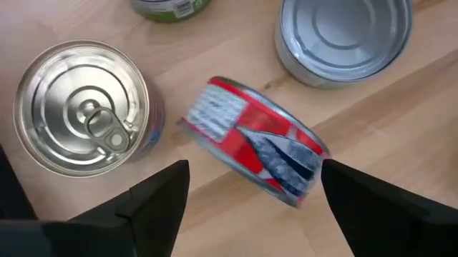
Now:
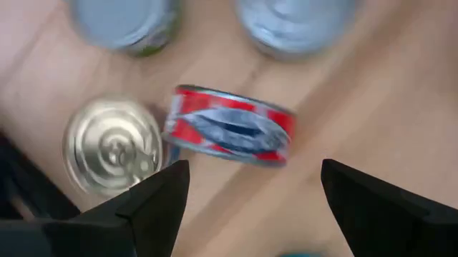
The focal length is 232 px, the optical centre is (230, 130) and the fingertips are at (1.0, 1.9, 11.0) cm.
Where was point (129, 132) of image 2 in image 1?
[111, 95]
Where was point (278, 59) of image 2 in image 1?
[296, 76]
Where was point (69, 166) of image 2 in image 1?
[20, 113]
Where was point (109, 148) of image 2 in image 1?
[80, 106]
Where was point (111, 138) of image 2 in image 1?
[87, 95]
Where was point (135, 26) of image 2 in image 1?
out of view
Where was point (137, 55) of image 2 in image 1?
[148, 15]
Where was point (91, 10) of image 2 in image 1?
out of view
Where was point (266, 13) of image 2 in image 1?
[306, 28]
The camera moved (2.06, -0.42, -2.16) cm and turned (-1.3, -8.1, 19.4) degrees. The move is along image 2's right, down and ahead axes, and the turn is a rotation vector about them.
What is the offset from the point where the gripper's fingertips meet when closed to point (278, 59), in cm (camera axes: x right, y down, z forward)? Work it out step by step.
In image 1: (296, 76)
Lens distortion: small
Corrected for the turn = (296, 76) rotated by (1.3, 8.1, -19.4) degrees = (309, 42)
Disparity in x = 309 - 278 = 31 px
Pixels from centre = 309 - 230 = 79 px
Depth = (focal length × move right - pixels from centre × move ahead) / disparity = (232 × 2.06 - 79 × (-2.16)) / 31 = (477.92 - (-170.64)) / 31 = 648.56 / 31 = 20.9 cm
Right of the camera = (x - centre x) × depth / focal length = (278 - 230) × 20.9 / 232 = 4.3 cm
Down from the camera = (y - centre y) × depth / focal length = (59 - 130) × 20.9 / 232 = -6.4 cm
From the fingertips = (right, down, depth) - fingertips = (4.3, -6.4, 20.9) - (1.0, 1.9, 11.0) = (3.3, -8.3, 9.9) cm
Is that point where the fingertips would close? no
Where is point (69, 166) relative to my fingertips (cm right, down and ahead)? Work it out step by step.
In image 1: (20, 113)
Lens distortion: small
Corrected for the turn = (20, 113) rotated by (1.3, 8.1, -19.4) degrees = (78, 168)
Disparity in x = 78 - 69 = 9 px, too small to triangulate
Estimated depth ≈ 19.1 cm
Right of the camera = (x - centre x) × depth / focal length = (69 - 230) × 19.1 / 232 = -13.3 cm
Down from the camera = (y - centre y) × depth / focal length = (166 - 130) × 19.1 / 232 = 3.0 cm
From the fingertips = (right, down, depth) - fingertips = (-13.3, 3.0, 19.1) - (1.0, 1.9, 11.0) = (-14.3, 1.1, 8.1) cm
Is that point where the fingertips would close? no
